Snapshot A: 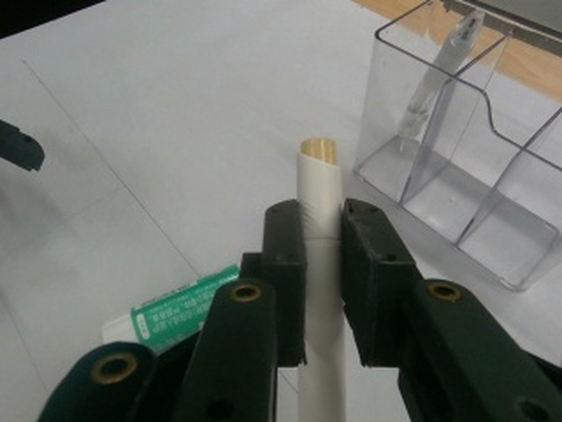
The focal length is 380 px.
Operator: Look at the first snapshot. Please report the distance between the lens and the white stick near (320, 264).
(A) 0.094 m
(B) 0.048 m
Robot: A
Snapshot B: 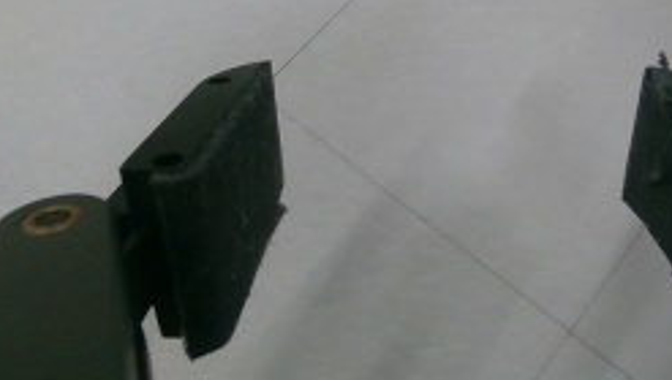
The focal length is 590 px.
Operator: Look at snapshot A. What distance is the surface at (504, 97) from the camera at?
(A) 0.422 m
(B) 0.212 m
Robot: B
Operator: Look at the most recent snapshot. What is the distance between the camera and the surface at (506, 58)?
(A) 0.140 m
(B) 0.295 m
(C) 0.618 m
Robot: A
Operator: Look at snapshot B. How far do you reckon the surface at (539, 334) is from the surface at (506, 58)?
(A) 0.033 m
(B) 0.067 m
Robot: B
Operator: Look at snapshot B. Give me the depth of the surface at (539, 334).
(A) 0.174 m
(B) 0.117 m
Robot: B
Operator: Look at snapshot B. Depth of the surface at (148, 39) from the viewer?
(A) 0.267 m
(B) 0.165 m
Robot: B
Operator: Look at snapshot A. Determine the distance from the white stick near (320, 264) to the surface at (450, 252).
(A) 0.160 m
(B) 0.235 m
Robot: A
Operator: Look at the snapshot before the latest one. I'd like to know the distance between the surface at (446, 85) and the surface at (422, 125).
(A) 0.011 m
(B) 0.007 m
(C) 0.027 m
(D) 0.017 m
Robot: C
